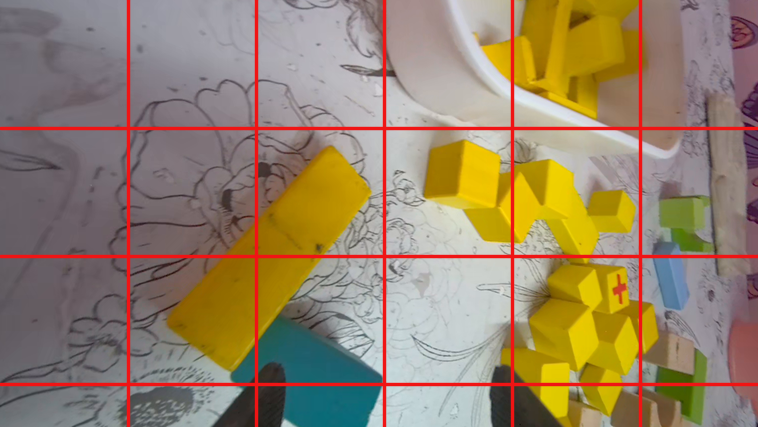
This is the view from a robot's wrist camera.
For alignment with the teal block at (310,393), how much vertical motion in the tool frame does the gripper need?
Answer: down 4 cm
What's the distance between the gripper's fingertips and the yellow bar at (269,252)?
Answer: 7 cm
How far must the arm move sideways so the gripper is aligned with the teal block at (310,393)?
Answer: left 3 cm
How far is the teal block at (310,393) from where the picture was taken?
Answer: 13 cm
